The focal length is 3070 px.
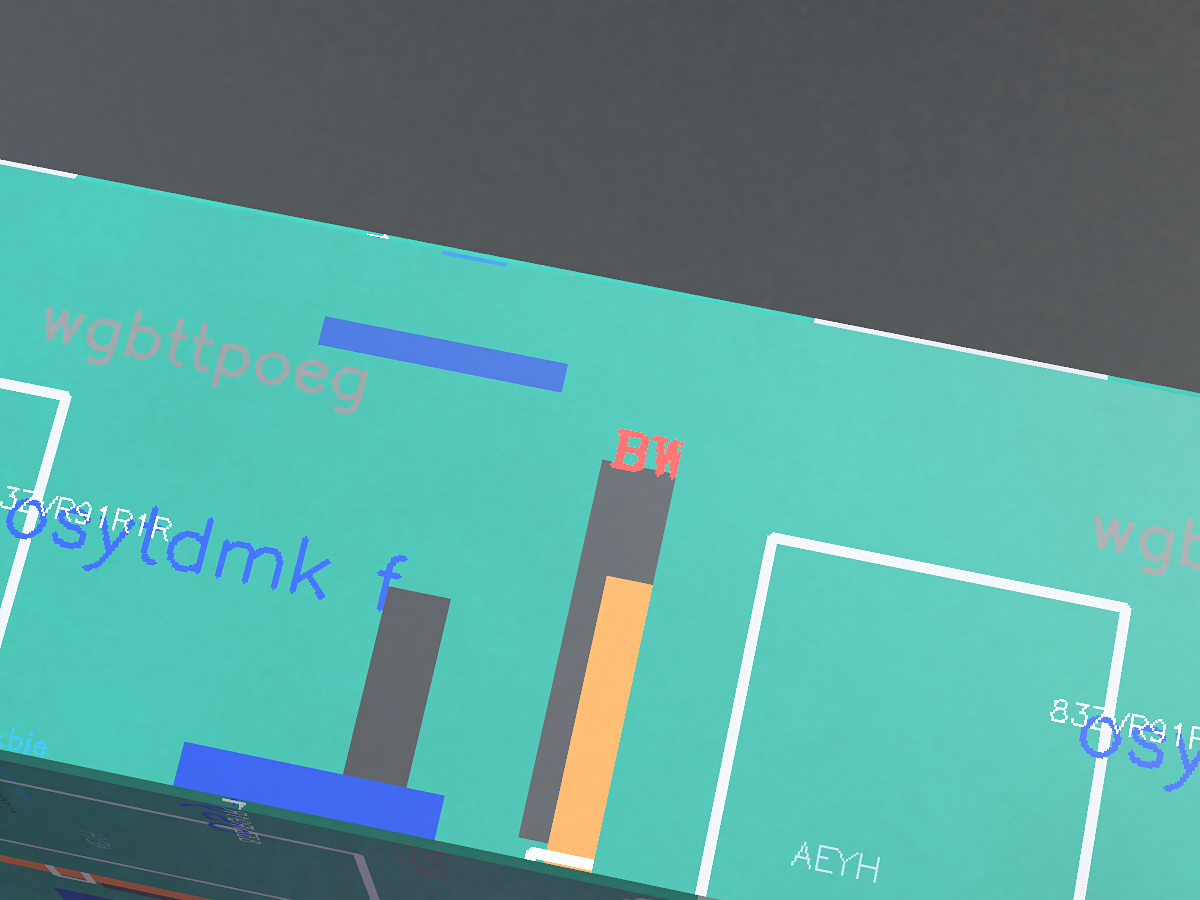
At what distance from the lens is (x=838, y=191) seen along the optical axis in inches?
24.08

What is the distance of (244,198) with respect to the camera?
2.006ft

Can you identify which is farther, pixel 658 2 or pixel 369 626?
pixel 658 2

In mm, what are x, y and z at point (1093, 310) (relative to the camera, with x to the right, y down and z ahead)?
(97, -27, 603)

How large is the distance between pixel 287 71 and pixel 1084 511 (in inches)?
14.13

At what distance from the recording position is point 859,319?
0.603 m

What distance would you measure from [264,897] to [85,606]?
0.051m

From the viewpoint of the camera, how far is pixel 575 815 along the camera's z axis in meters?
0.279

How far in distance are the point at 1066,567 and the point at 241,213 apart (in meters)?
0.086

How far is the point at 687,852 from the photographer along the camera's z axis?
0.912 feet

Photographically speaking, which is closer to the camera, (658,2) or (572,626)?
(572,626)

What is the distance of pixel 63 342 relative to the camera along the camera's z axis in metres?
0.294

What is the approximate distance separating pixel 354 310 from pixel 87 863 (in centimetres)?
7.2

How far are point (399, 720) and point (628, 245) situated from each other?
0.333m

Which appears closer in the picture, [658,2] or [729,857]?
[729,857]

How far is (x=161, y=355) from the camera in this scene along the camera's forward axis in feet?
0.963

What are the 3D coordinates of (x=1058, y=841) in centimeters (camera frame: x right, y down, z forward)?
(4.2, 3.5, 27.8)

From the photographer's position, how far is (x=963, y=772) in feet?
0.919

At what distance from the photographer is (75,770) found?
281mm

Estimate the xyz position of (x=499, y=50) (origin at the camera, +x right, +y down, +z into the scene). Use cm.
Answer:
(-2.0, -8.1, 62.2)

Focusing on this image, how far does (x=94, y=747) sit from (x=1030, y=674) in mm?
86
